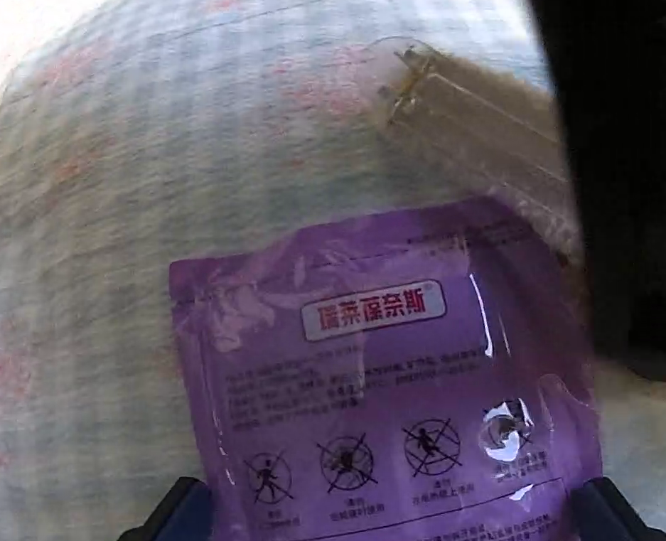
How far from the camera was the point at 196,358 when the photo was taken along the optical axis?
11.6 centimetres

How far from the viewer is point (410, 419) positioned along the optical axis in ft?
0.333

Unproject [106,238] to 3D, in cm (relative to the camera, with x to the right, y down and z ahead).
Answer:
(-7.8, -1.4, 13.7)

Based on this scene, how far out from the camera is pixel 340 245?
0.399ft

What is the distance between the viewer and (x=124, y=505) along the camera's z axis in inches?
4.05

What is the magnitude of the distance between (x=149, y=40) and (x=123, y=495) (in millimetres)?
190

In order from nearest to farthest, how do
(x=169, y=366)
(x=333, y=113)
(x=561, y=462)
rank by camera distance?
(x=561, y=462), (x=169, y=366), (x=333, y=113)

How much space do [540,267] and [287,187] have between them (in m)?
0.078

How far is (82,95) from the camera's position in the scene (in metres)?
0.170

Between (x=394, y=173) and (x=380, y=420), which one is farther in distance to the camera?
(x=394, y=173)

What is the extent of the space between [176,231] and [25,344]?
71 mm

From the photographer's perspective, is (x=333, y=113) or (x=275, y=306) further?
(x=333, y=113)

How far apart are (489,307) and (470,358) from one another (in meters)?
0.015

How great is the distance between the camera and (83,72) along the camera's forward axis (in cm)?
17.7

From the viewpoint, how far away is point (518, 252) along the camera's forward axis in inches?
4.50

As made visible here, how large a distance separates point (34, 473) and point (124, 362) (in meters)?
0.054

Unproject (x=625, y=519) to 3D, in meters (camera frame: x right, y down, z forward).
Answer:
(0.063, 0.051, 0.067)

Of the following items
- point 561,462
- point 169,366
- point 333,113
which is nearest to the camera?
point 561,462

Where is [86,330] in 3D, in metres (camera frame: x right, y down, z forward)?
(-0.081, 0.015, 0.126)

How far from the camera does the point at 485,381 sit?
0.336 ft

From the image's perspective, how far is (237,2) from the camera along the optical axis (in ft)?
0.578

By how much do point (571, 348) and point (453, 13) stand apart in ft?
0.466
